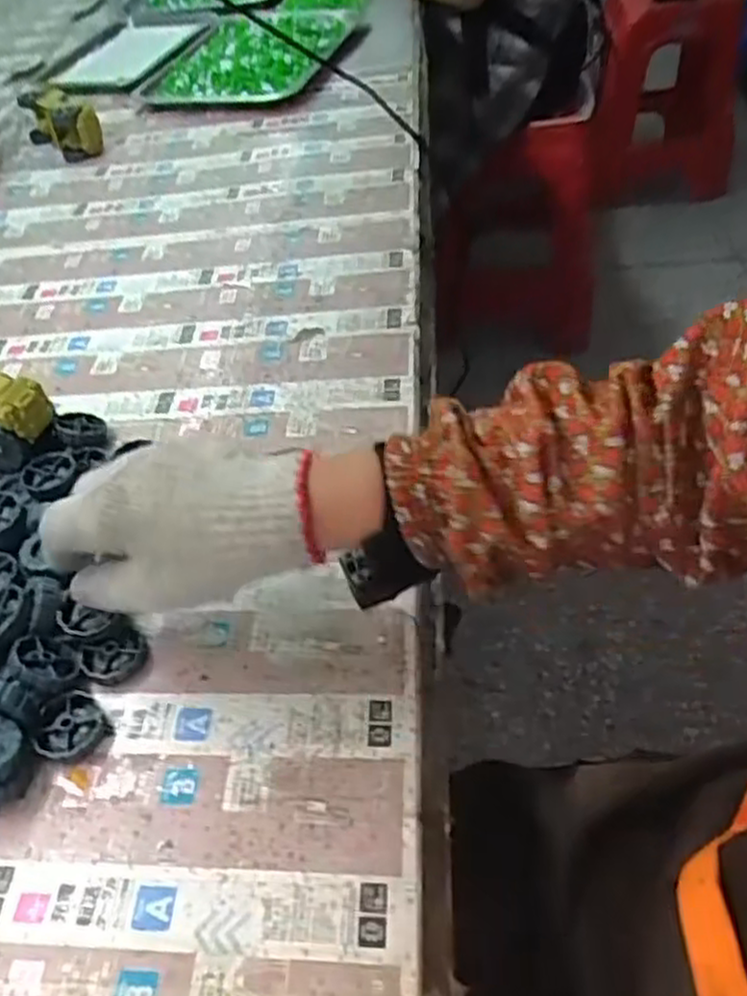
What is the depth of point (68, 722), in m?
0.43
